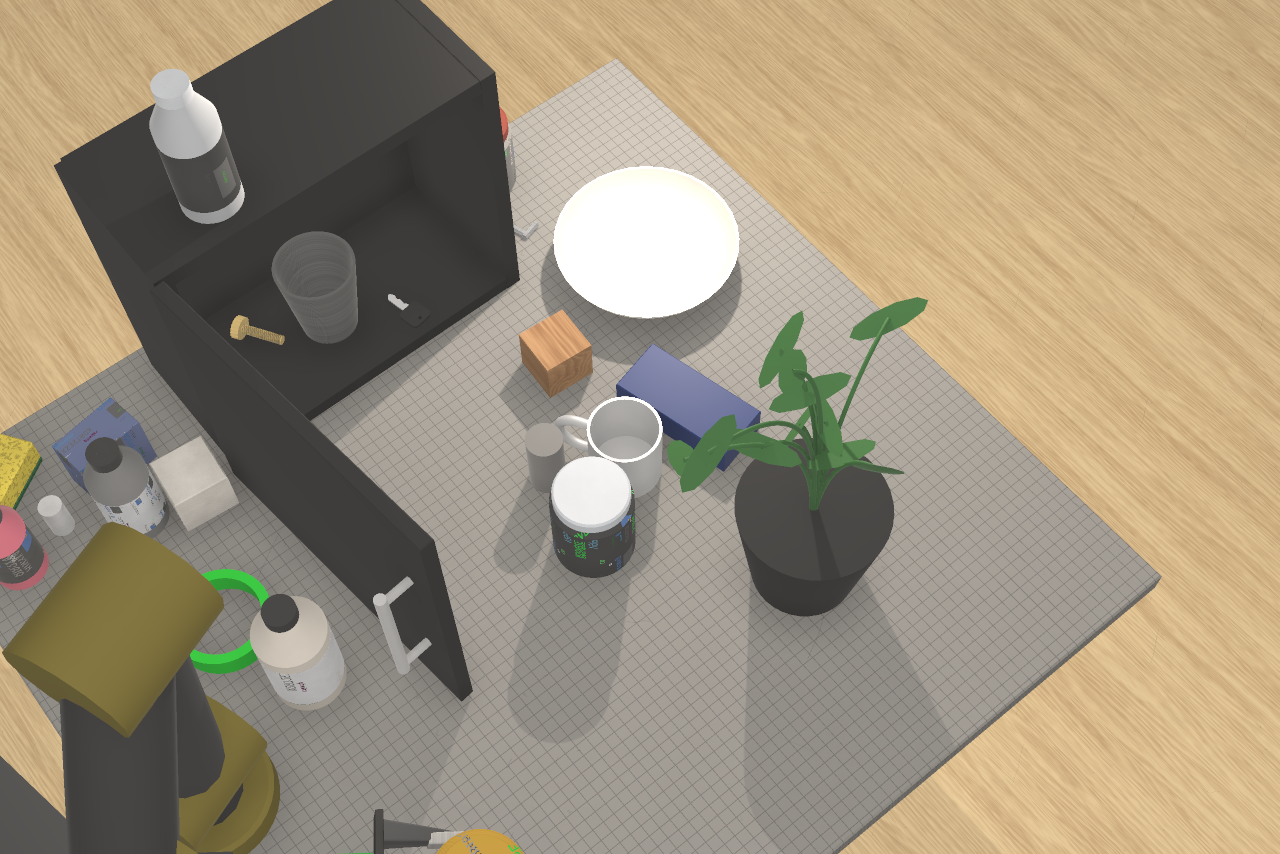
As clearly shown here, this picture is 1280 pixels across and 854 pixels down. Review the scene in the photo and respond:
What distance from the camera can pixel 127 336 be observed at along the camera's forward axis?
9.025 ft

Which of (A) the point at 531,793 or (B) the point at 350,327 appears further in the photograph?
(B) the point at 350,327

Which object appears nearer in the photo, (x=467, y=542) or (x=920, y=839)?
(x=467, y=542)

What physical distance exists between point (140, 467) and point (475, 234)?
16.46 inches

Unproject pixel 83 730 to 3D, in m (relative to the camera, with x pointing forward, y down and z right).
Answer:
(1.059, 0.192, -0.353)

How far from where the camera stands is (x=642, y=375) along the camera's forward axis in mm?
1643

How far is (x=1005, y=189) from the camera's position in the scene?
9.486ft

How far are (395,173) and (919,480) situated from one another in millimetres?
628

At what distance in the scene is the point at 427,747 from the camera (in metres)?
1.494

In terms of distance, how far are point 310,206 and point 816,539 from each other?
62.9cm

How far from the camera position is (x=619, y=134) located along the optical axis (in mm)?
1840

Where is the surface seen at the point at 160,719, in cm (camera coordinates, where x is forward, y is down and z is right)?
(107.5, 18.8, -30.9)

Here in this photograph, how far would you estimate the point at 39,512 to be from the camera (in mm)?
1565

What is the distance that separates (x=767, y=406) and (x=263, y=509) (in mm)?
504

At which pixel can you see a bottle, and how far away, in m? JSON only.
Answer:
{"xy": [298, 652], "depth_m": 1.417}

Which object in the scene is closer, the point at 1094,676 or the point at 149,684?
the point at 149,684

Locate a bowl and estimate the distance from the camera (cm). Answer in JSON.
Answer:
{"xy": [646, 242], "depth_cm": 176.2}

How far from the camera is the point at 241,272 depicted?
1.689 m

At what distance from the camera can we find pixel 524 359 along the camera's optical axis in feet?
5.514
